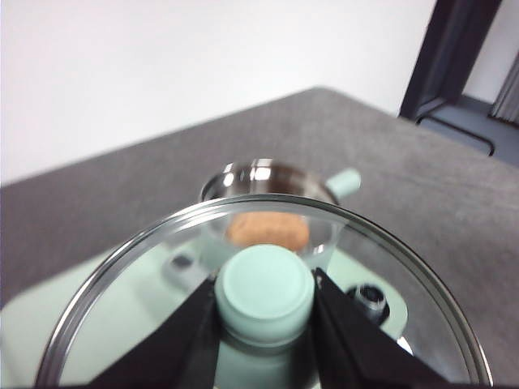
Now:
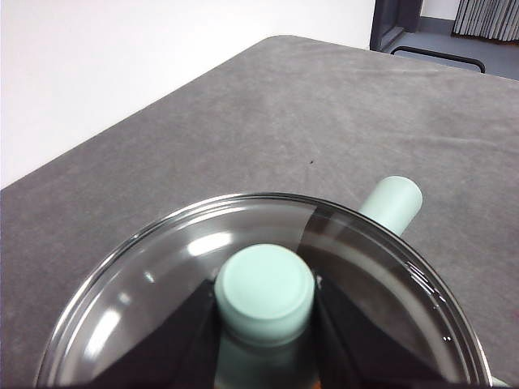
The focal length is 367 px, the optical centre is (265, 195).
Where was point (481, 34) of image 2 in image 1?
[515, 121]
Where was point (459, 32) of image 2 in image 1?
[495, 115]
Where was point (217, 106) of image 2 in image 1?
[268, 124]
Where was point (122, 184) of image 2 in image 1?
[201, 156]
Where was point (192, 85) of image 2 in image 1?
[254, 108]
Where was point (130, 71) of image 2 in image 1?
[219, 90]
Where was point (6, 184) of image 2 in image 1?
[133, 140]
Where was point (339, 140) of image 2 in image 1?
[342, 162]
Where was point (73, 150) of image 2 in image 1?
[174, 130]
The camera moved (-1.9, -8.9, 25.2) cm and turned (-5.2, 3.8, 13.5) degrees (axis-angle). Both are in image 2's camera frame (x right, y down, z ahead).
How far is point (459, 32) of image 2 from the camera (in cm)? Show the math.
Same point in image 1: (495, 115)
Lens distortion: small
Corrected for the turn = (495, 115) rotated by (5.2, -3.8, -13.5) degrees = (441, 34)
Disparity in x = 441 - 459 = -18 px
Pixels from centre = 441 - 265 = 176 px
Depth = (focal length * move right - pixels from centre * move ahead) / disparity = (367 * (-1.9) - 176 * 25.2) / (-18) = (-697.3 - 4435.2) / (-18) = -5132.5 / (-18) = 285.1 cm
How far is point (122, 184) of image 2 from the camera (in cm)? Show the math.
Same point in image 1: (201, 156)
Lens distortion: small
Corrected for the turn = (201, 156) rotated by (5.2, -3.8, -13.5) degrees = (163, 141)
Disparity in y = 141 - 184 = -43 px
Pixels from centre = 141 - 195 = -54 px
Depth = (focal length * move down - pixels from centre * move ahead) / disparity = (367 * (-8.9) - (-54) * 25.2) / (-43) = (-3266.3 - (-1360.8)) / (-43) = -1905.5 / (-43) = 44.3 cm
